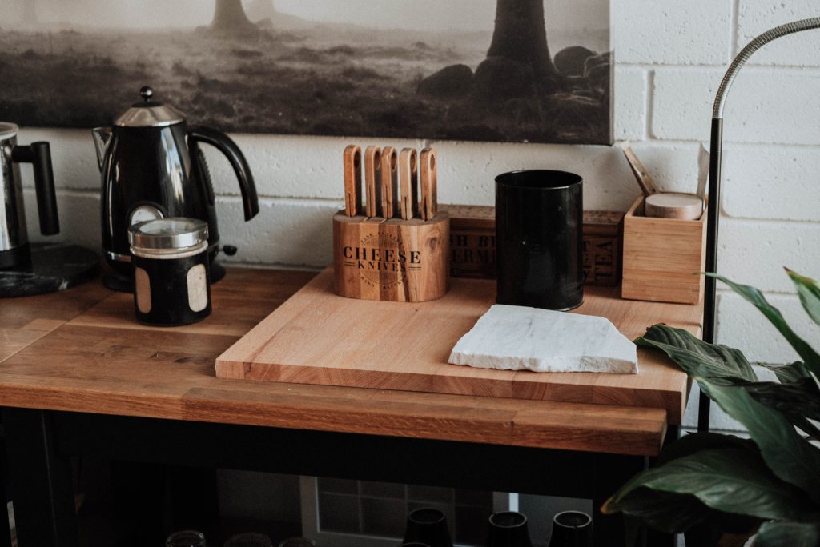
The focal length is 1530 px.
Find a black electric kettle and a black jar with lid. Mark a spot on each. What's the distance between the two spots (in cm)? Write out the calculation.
Black electric kettle: at (161, 177), depth ≈ 185.0 cm
Black jar with lid: at (170, 271), depth ≈ 174.1 cm
Offset in the image plane ≈ 11.6 cm
Depth offset = 185.0 - 174.1 = 10.9 cm
Straight-line distance = sqrt(offset in the image plane^2 + depth offset^2) = sqrt(11.6^2 + 10.9^2) = 15.9 cm
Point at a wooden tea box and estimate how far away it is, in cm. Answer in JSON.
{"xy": [483, 244], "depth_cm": 186.0}
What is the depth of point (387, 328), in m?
1.696
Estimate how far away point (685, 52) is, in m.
1.822
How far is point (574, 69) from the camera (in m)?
1.838
